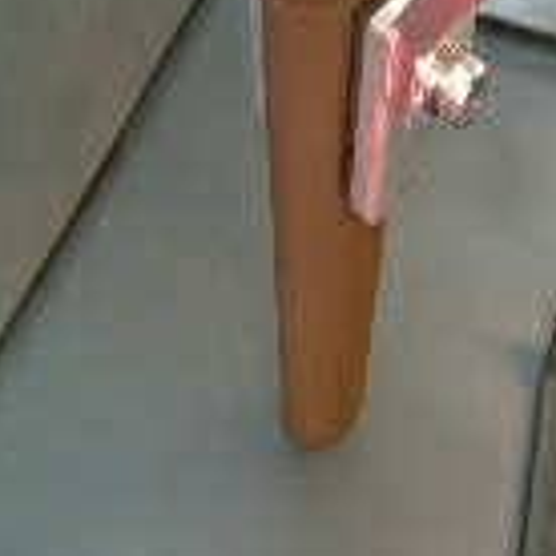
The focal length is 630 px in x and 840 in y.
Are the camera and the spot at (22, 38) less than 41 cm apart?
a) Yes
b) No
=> a
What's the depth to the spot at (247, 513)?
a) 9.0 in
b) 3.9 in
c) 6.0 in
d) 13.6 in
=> a
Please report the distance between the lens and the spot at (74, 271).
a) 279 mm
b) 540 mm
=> a
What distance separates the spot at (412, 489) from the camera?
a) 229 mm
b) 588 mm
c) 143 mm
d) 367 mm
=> a
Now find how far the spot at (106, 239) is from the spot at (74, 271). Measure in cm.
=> 1.8 cm
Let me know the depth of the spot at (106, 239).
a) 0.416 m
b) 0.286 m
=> b
